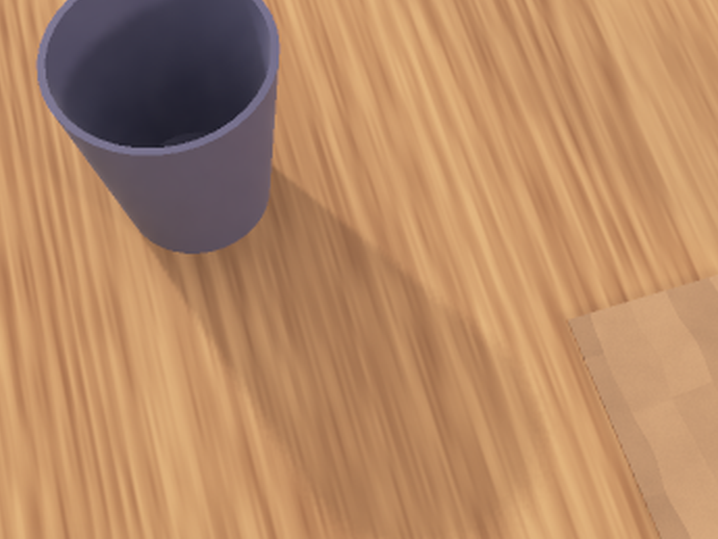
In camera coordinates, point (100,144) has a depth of 436 mm.
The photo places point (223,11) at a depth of 484 mm.
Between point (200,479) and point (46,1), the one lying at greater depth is point (46,1).
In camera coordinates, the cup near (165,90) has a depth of 523 mm.
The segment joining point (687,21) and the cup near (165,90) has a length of 239 mm.
